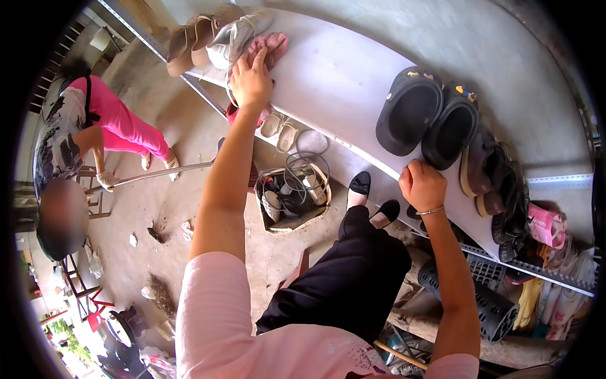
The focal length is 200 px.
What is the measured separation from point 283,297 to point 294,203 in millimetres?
422

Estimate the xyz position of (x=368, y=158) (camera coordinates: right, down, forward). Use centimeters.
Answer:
(11.3, -8.4, 36.6)

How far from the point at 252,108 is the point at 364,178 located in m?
0.611

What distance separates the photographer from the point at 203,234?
0.703 ft

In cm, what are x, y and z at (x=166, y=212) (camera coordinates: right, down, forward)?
(-100.3, 7.8, 108.0)

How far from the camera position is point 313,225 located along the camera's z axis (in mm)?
1058

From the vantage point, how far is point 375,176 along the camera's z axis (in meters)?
0.836

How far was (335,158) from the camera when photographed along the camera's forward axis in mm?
871

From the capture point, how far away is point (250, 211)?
103.4 centimetres

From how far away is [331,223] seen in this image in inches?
41.34

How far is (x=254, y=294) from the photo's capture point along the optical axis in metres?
1.079

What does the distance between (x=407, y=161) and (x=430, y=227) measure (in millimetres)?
140

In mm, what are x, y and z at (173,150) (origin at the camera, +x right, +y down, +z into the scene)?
(-946, -348, 1065)

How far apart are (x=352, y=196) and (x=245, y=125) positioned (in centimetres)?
61.9

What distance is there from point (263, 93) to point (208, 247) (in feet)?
0.940

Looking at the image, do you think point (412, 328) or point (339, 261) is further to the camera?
point (412, 328)

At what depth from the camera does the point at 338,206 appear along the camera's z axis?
3.517 feet

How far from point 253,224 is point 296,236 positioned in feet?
0.809

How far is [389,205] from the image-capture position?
824 millimetres
